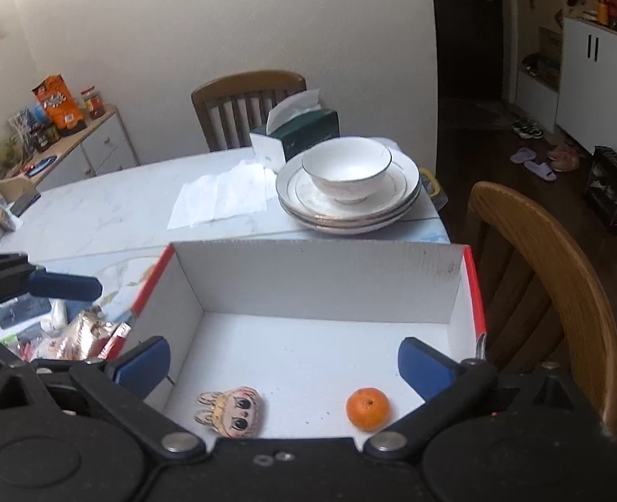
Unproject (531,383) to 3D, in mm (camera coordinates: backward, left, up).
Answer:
(-75, -60, -34)

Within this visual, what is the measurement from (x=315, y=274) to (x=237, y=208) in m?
0.25

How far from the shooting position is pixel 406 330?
31.9 cm

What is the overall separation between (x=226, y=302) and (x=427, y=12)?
1.14m

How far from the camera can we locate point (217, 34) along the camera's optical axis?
1039 mm

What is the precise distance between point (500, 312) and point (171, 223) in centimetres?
53.6

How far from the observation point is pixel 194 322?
13.84 inches

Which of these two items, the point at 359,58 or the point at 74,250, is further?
the point at 359,58

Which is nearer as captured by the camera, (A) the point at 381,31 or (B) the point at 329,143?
(B) the point at 329,143

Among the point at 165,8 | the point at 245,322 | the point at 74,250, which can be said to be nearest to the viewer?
the point at 245,322

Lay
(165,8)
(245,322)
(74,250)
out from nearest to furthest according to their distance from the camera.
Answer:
1. (245,322)
2. (74,250)
3. (165,8)

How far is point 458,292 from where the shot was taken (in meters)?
0.28

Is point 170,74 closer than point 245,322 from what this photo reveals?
No

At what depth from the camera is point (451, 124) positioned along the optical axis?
194.8 centimetres

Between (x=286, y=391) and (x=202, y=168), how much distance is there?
1.517ft

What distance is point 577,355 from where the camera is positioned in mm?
304

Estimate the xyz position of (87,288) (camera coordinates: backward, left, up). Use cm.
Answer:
(-20.9, 15.2, -2.5)

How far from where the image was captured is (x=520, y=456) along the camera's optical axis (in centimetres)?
4.7

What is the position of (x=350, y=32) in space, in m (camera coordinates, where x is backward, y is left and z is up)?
(-1.019, -0.152, 0.731)

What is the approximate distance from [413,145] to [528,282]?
979mm

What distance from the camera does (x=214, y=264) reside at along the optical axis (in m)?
0.32

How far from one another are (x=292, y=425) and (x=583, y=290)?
1.156ft

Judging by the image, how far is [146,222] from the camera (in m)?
0.52
